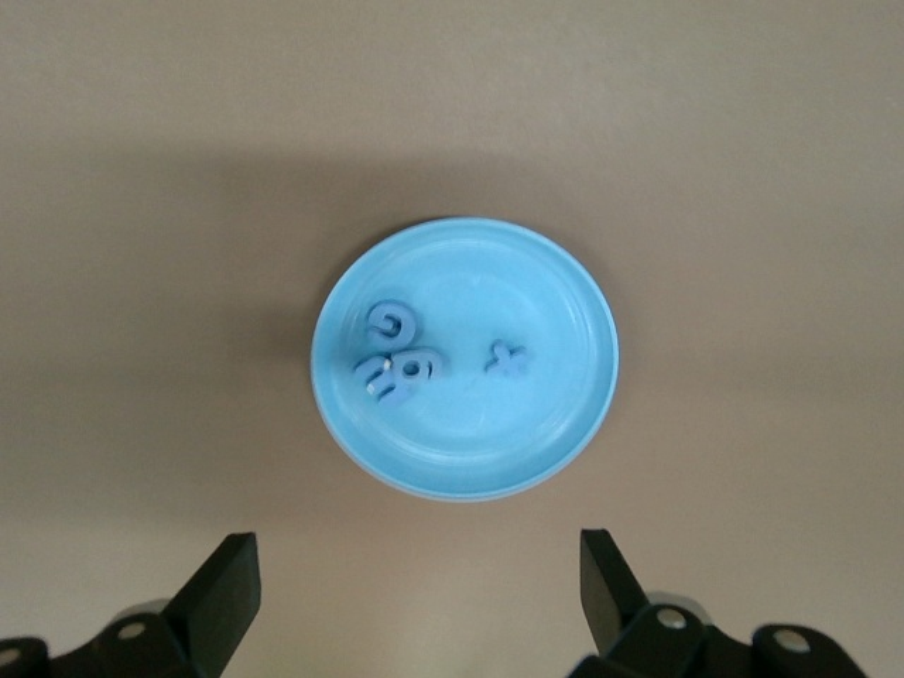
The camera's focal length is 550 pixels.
Q: What's the approach distance from the fingertips to the blue plate located at x=565, y=423? Tell me briefly. (Use "skip" if it's out of view.)
A: About 215 mm along the axis.
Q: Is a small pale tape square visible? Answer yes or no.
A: No
